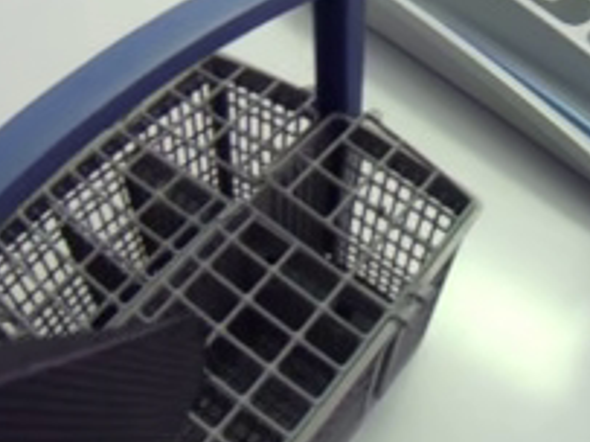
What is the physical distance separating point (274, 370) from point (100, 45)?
1.205 ft

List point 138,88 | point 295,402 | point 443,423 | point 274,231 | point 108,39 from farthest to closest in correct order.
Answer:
point 108,39 → point 443,423 → point 274,231 → point 295,402 → point 138,88

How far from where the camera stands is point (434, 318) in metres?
0.357

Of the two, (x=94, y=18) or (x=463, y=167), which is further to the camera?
(x=94, y=18)

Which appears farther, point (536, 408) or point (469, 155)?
point (469, 155)

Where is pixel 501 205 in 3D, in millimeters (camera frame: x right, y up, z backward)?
(131, 9, -404)

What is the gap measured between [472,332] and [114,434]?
0.972ft

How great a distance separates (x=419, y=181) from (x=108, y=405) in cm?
20.2

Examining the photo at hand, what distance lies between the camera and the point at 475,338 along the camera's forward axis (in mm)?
349

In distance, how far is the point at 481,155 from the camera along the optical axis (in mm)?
427

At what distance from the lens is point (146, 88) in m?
0.155

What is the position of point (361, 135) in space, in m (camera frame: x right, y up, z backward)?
(0.027, 0.035, -0.267)

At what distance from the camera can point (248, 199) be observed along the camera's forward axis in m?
0.246

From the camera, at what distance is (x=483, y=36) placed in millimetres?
493

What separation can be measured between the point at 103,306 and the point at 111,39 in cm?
32.7

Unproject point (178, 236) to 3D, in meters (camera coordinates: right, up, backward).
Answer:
(-0.044, -0.006, -0.244)

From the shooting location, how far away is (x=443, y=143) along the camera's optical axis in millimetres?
433

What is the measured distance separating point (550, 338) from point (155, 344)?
1.005ft

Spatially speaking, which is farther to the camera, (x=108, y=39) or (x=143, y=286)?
(x=108, y=39)

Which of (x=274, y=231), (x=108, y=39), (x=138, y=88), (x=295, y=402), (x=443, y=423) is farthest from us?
(x=108, y=39)

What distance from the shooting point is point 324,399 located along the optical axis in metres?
0.207

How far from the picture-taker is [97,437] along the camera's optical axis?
78mm

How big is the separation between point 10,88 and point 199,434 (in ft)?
1.167
